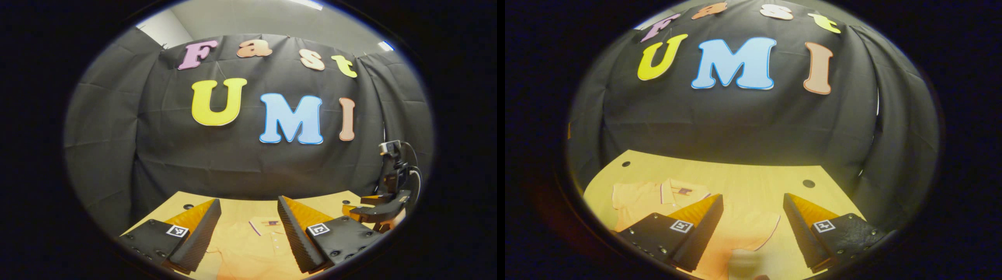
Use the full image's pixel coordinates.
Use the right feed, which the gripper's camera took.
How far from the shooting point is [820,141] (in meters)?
0.537

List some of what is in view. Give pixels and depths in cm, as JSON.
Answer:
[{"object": "table", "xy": [746, 175], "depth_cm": 45.5}]

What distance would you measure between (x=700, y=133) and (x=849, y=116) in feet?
2.342

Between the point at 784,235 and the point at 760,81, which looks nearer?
the point at 784,235

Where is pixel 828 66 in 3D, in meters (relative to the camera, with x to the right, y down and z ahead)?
(0.344, -0.404, 0.389)

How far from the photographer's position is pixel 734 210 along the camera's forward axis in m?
0.300

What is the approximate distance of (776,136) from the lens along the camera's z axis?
0.525 meters

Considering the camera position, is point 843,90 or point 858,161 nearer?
point 843,90

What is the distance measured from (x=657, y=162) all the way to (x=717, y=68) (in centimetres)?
53.4

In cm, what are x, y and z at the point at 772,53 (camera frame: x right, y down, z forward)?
(7.7, -42.7, 38.5)

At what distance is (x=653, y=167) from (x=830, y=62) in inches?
37.85

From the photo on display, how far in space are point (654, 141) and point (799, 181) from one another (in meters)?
0.721

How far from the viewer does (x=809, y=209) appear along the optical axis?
98 mm

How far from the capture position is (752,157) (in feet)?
1.816

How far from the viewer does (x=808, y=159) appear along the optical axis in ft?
1.863

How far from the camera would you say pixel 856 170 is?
487mm

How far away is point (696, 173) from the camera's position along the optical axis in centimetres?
42.5

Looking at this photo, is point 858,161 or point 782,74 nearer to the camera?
point 782,74
